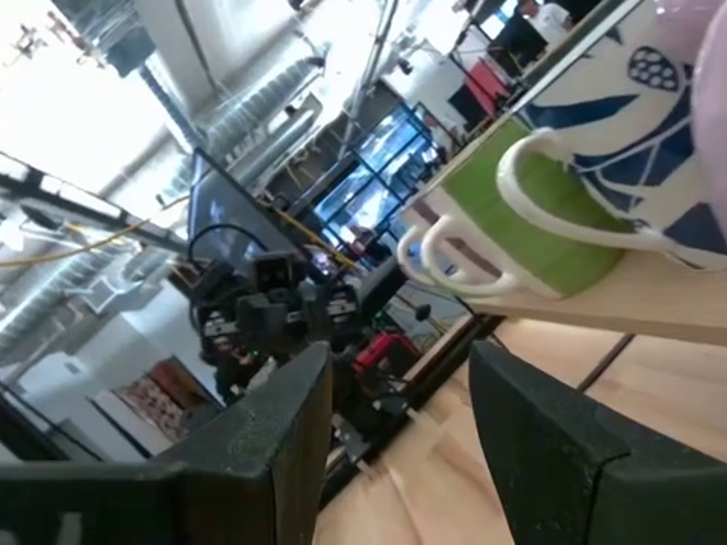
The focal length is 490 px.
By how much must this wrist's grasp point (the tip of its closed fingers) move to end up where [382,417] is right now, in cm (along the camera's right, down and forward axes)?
(2.0, 20.6, 65.2)

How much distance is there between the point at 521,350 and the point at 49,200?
122.22 inches

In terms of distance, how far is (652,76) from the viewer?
0.17 meters

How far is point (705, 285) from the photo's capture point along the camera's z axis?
0.20 m

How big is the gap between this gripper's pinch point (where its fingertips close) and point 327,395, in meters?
0.02

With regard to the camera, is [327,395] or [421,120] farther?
[421,120]

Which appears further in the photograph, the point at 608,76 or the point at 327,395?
the point at 608,76

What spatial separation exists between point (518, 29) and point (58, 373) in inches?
231.09

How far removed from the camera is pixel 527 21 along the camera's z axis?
4.59 metres

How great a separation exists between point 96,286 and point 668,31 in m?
5.90

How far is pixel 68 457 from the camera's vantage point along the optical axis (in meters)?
0.68

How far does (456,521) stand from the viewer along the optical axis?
464mm

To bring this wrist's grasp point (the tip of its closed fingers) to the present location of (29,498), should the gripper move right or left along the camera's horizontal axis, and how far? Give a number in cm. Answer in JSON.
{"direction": "left", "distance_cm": 3.3}

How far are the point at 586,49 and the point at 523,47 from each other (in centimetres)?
515.9

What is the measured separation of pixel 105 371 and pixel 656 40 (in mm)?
6145

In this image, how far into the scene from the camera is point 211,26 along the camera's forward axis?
418.0 cm

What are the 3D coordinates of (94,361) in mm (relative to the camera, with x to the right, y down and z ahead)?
(-2977, 983, 5362)

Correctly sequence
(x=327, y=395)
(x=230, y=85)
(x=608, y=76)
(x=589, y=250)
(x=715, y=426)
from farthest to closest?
(x=230, y=85), (x=715, y=426), (x=589, y=250), (x=608, y=76), (x=327, y=395)

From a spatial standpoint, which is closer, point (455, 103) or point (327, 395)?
point (327, 395)

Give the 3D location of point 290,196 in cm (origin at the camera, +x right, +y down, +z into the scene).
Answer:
(-87.4, -90.7, 583.4)

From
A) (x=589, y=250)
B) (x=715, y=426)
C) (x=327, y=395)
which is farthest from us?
(x=715, y=426)

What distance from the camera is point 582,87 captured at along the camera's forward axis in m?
0.18

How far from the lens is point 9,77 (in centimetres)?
288.7

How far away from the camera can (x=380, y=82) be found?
582.1 cm

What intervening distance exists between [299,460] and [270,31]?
218.66 inches

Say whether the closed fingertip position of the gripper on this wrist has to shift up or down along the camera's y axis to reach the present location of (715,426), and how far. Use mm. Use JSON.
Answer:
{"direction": "down", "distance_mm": 84}

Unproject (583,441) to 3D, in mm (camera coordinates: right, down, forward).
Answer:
(29, 22, 63)
